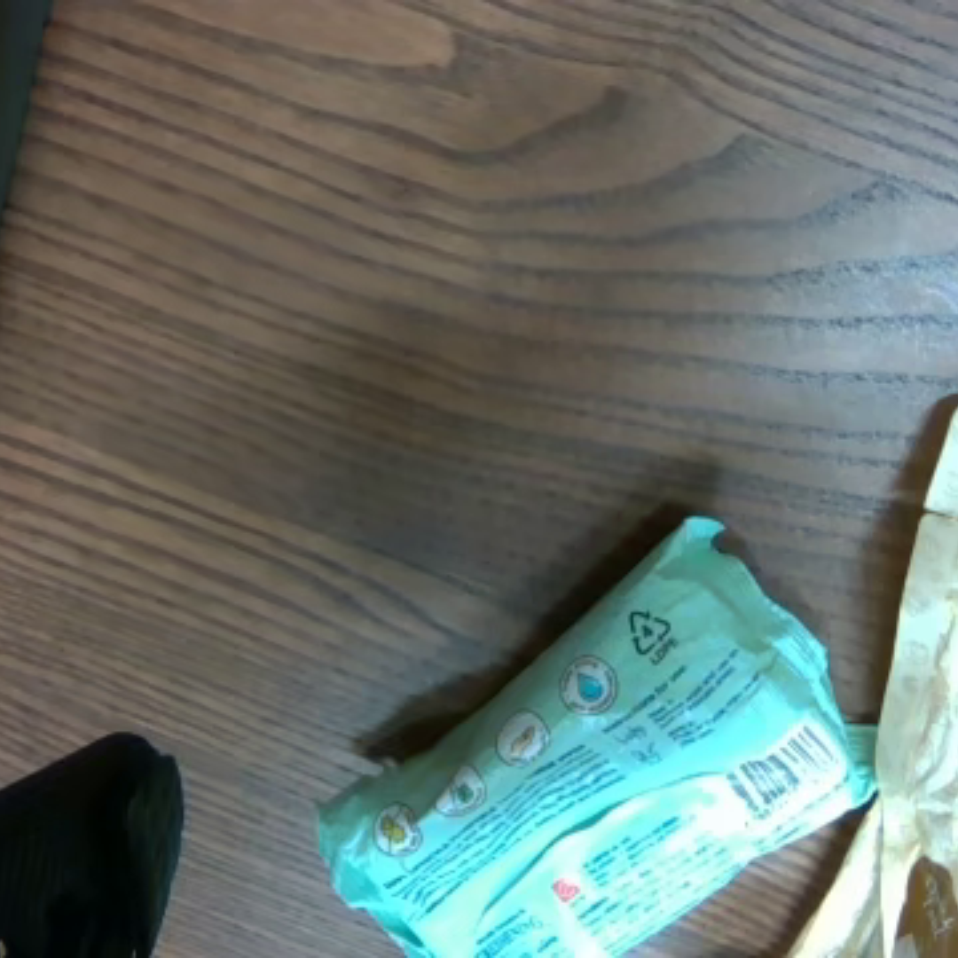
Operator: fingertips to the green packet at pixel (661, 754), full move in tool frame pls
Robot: 1.9 cm to the right, 6.8 cm down and 7.6 cm forward
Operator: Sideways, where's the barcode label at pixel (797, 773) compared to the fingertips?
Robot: 5.0 cm to the right
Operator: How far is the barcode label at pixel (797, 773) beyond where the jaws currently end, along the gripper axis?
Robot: about 7.7 cm
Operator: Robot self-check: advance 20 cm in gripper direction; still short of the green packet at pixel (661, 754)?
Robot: no
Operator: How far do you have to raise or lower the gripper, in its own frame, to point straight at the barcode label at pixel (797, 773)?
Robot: 7.4 cm down
